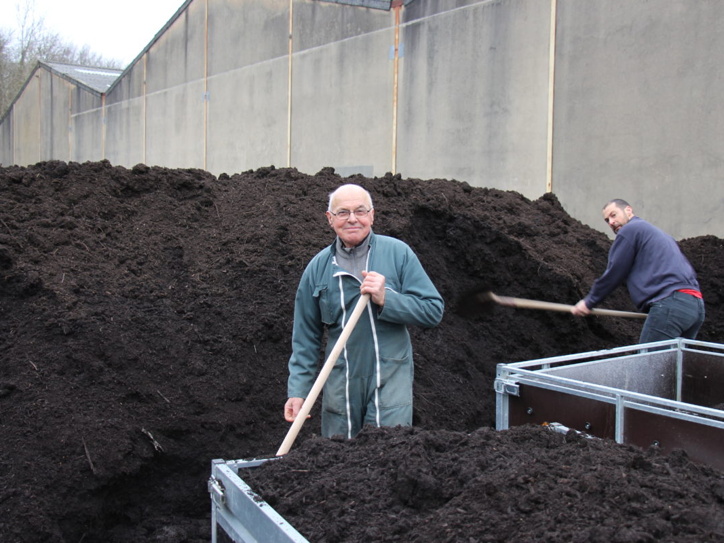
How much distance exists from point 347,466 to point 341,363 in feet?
3.16

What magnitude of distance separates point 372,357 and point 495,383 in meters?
0.68

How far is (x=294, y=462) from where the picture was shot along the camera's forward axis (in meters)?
2.28

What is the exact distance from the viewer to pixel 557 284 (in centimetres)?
663

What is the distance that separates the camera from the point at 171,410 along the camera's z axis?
4410 millimetres

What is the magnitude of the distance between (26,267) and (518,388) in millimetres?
3539

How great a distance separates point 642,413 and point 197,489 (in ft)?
9.36

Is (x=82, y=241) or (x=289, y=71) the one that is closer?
(x=82, y=241)

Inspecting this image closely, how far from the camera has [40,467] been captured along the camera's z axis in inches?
152

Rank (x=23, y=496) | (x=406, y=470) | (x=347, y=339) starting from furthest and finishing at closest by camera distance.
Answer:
(x=23, y=496), (x=347, y=339), (x=406, y=470)

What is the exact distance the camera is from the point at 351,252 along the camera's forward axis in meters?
3.19

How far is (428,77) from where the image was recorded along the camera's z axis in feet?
40.1

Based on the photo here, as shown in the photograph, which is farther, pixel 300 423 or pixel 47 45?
pixel 47 45

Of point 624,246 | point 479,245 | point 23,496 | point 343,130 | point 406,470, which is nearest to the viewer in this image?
point 406,470

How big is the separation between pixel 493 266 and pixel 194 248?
9.38 ft

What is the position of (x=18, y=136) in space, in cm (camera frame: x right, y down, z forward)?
(-1604, -629, 3174)

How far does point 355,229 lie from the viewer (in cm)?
312

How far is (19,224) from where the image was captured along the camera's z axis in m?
5.22

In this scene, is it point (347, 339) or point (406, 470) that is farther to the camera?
point (347, 339)

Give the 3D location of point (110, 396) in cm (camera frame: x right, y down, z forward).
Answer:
(-159, 79, 429)

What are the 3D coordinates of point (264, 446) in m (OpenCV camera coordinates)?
(-0.65, 1.16, 4.53)

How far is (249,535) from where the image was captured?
195cm

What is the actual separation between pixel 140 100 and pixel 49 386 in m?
20.7
